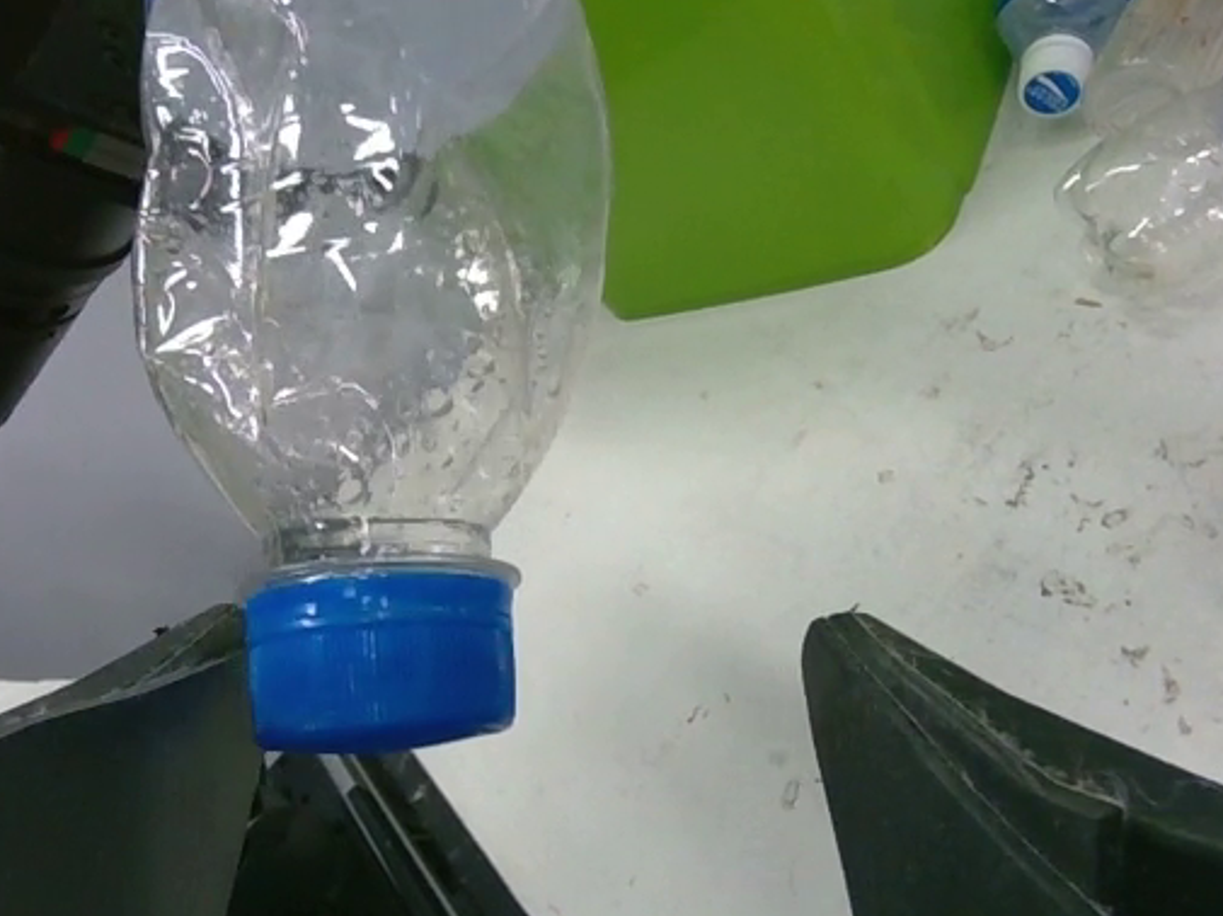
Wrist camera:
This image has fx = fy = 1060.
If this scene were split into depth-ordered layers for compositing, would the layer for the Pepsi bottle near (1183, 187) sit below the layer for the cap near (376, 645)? Yes.
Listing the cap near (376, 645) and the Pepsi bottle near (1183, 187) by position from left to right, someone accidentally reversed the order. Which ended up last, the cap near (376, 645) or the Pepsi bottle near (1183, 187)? The cap.
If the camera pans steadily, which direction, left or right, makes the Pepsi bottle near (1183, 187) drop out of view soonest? Left.
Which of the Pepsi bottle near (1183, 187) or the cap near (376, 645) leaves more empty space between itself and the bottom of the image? The Pepsi bottle.
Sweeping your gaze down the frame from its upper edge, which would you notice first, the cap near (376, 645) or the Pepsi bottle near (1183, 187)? The Pepsi bottle.
